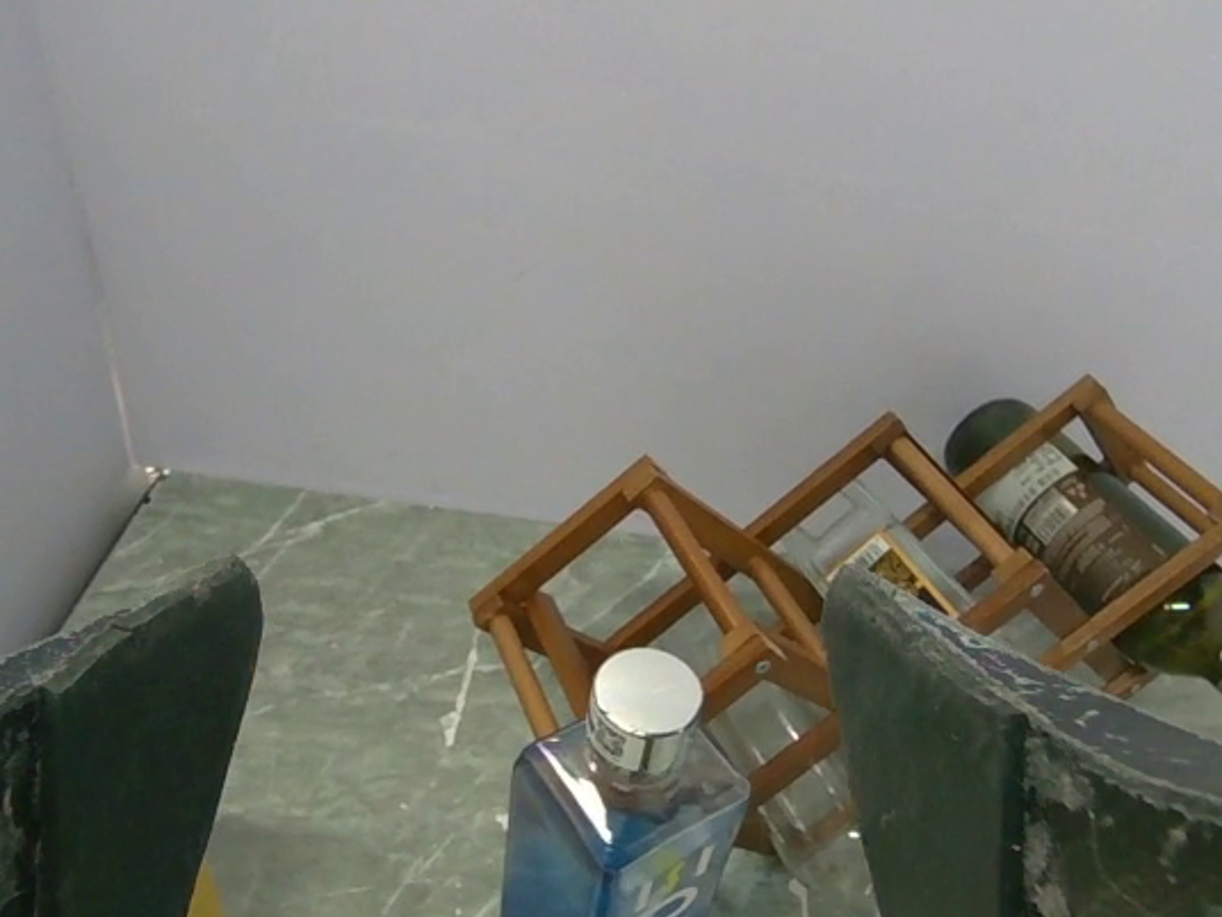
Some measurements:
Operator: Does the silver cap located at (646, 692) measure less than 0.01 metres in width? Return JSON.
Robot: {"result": false}
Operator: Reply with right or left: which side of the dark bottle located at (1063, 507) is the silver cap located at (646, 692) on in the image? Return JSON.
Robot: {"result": "left"}
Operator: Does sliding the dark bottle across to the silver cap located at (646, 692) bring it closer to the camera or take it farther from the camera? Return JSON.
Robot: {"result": "closer"}
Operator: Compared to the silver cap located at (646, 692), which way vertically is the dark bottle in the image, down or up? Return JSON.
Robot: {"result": "up"}
